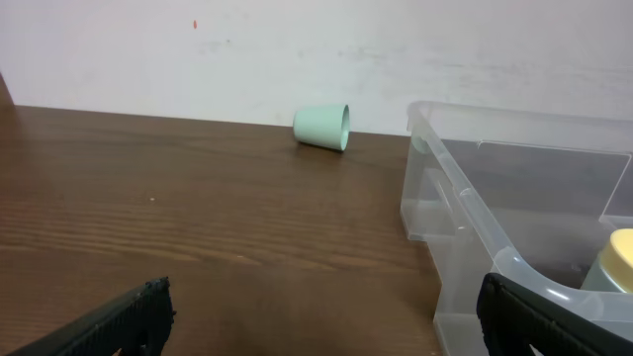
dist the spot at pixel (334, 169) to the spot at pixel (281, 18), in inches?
10.1 in

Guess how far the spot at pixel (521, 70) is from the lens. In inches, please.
21.3 in

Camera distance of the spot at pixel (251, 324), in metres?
0.262 m

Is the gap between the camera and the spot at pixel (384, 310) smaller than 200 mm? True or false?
false

